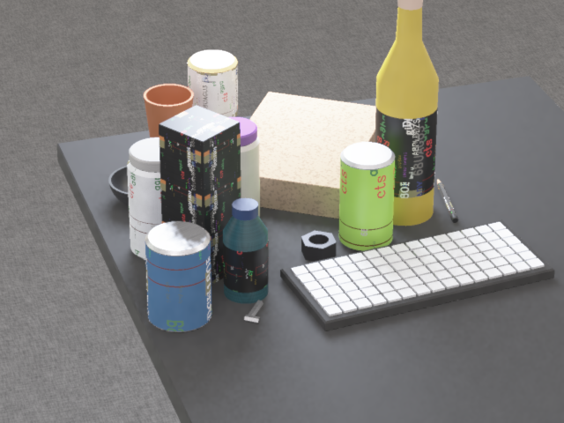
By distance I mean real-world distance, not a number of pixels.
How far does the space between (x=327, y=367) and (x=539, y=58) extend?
264.4 cm

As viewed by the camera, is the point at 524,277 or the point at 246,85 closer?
the point at 524,277

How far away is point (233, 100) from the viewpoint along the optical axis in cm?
269.5

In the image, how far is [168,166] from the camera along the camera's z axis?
2.38 m

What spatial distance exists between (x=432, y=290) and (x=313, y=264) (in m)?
0.15

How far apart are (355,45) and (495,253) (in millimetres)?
2452

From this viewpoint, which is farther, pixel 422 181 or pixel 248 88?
pixel 248 88

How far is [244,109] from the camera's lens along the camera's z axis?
14.992 feet

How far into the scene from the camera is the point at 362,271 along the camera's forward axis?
2.42 metres

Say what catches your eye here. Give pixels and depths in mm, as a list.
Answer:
- bottle (409, 116): 2473 mm

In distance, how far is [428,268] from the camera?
2429 mm

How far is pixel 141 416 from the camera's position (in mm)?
3541

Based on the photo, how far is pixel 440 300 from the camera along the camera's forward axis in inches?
93.82

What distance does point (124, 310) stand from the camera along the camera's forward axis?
3.84 metres

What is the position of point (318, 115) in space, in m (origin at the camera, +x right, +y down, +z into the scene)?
(0.049, -0.129, 2.718)

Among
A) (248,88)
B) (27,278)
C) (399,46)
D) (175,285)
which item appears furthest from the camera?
(248,88)

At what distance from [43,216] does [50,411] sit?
0.69 metres

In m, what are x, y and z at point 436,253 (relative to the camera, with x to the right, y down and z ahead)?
(0.187, 0.051, 2.460)
